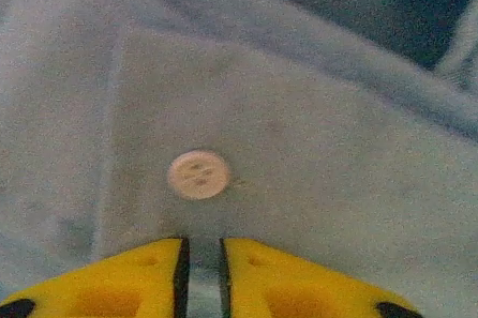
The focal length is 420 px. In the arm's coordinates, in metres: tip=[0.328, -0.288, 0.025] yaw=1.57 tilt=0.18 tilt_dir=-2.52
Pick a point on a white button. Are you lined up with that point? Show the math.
White button: pixel (198, 175)
Spot straight below the gripper: (203, 232)
Gap right in the image ≈ 0.001 m
Gap up in the image ≈ 0.023 m
Image right, in the arm's axes = (cos(yaw), sin(yaw)) = (cos(1.57), sin(1.57)) = (0.001, 1.000)
Image up, in the arm's axes = (-sin(yaw), cos(yaw)) = (-1.000, 0.001)
Move = gap right * image right + gap up * image up = 0.001 * (0.001, 1.000) + 0.023 * (-1.000, 0.001) = (-0.023, 0.001) m
Goal = tip + move = (0.328, -0.288) + (-0.023, 0.001) = (0.305, -0.287) m
Length of the move = sqrt((-0.023)^2 + 0.001^2) = 0.023 m
Lined up (within 0.02 m)? 0.023 >= 0.02, so no
